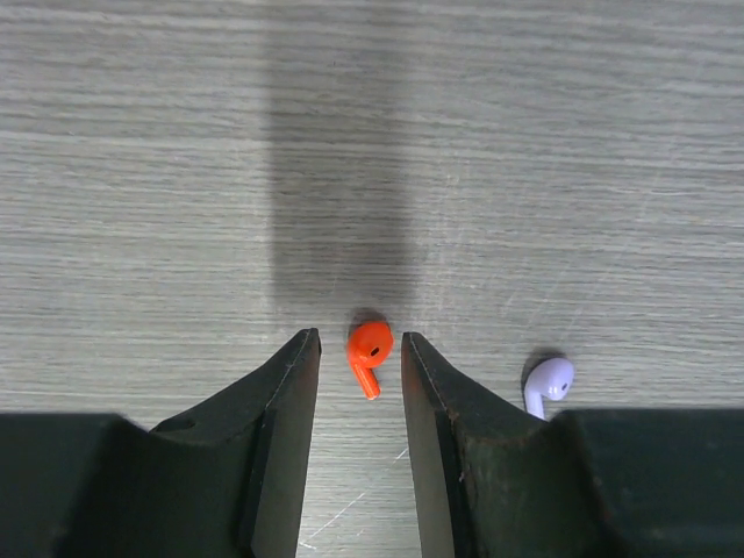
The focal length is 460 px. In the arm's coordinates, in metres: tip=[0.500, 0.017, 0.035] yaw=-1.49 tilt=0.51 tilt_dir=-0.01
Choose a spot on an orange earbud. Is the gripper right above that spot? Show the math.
Orange earbud: at (370, 342)
Spot straight below the gripper: (357, 316)
Gap right in the picture ≈ 0.004 m
Gap up in the picture ≈ -0.007 m
Picture right, in the arm's axes = (cos(yaw), sin(yaw)) = (cos(-1.49), sin(-1.49)) = (0.081, -0.997)
Picture up, in the arm's axes = (-sin(yaw), cos(yaw)) = (0.997, 0.081)
Move = gap right · picture right + gap up · picture up = 0.004 · (0.081, -0.997) + (-0.007) · (0.997, 0.081) = (-0.007, -0.005) m
Target = tip + move = (0.500, 0.017) + (-0.007, -0.005) = (0.493, 0.012) m
Distance to move = √((-0.007)² + (-0.005)²) = 0.009 m
Lined up (within 0.02 m)? 0.009 < 0.02, so yes
